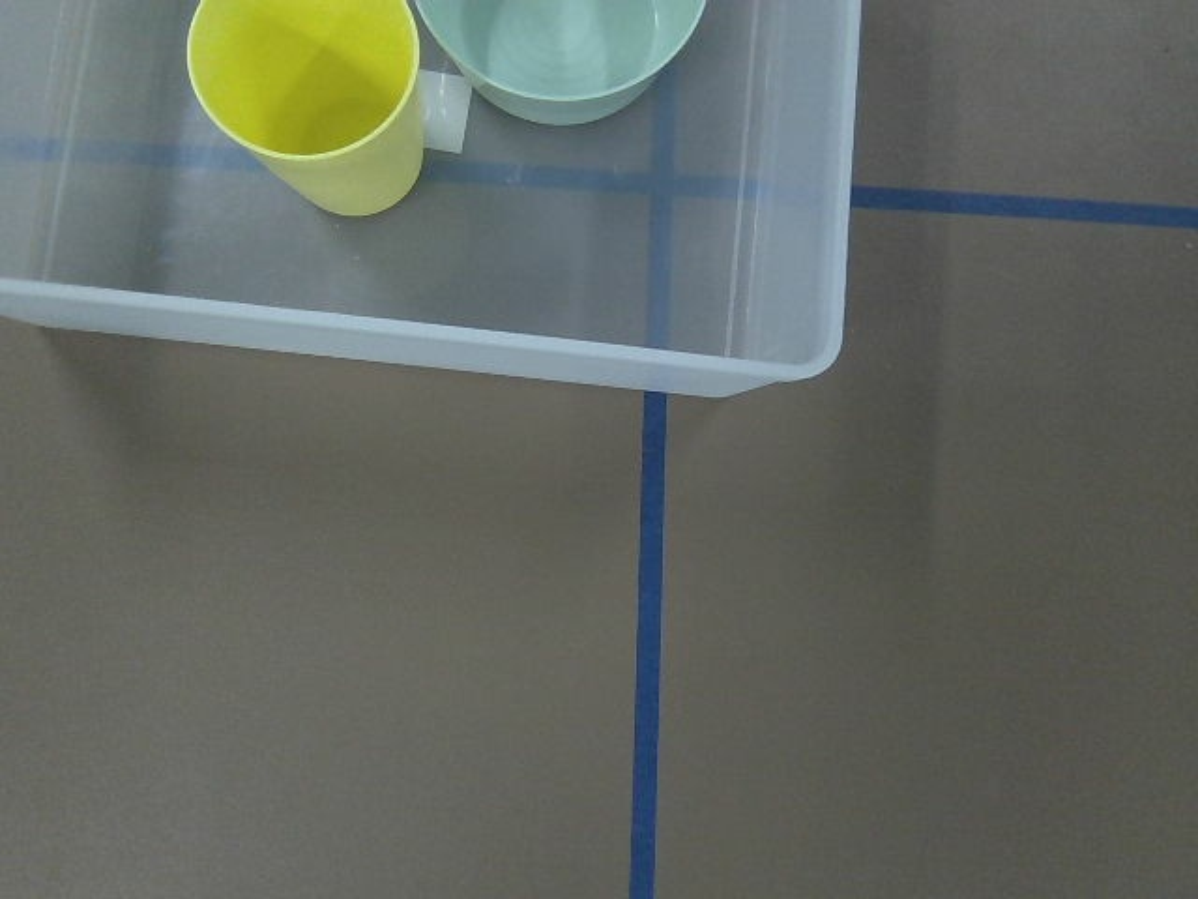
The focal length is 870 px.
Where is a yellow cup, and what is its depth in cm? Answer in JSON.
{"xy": [307, 96], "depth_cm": 35.5}
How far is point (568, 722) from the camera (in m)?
0.354
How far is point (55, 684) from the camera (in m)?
0.344
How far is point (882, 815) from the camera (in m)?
0.358
